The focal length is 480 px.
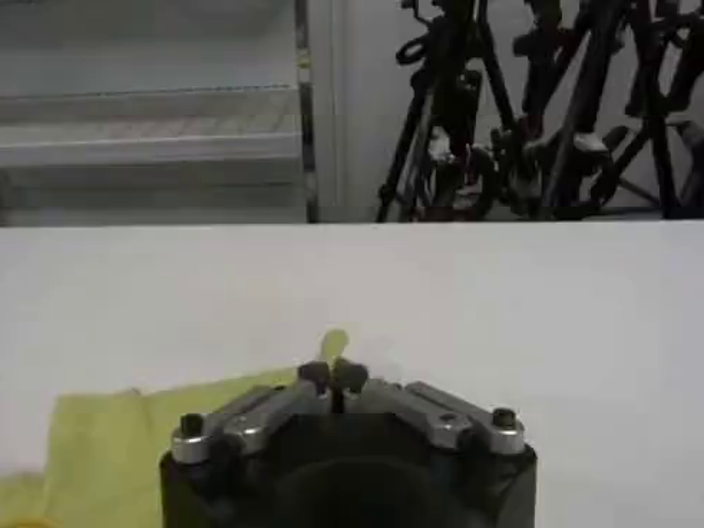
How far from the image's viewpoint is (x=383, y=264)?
0.309 m

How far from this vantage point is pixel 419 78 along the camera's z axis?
798mm

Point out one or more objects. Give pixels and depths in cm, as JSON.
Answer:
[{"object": "shirt", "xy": [101, 436], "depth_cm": 19.1}]

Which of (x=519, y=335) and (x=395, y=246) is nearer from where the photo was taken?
(x=519, y=335)

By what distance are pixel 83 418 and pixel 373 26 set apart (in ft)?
3.782

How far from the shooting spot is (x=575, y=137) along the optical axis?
3.117 feet

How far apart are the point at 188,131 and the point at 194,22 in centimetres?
35.0

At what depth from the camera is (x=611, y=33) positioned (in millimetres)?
851

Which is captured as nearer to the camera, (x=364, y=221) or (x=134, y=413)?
(x=134, y=413)

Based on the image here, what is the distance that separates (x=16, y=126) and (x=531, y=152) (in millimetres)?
1003

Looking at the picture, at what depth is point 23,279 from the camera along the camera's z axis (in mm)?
301

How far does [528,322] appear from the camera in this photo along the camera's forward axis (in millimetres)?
256

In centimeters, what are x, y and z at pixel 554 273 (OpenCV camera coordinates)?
(12.2, 0.6, 29.6)

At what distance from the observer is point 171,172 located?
115.9 centimetres

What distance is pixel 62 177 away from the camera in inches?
45.99

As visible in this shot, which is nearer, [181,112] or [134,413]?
[134,413]

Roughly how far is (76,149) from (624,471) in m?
0.876

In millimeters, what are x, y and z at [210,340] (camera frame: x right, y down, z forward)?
(-75, 41, 246)
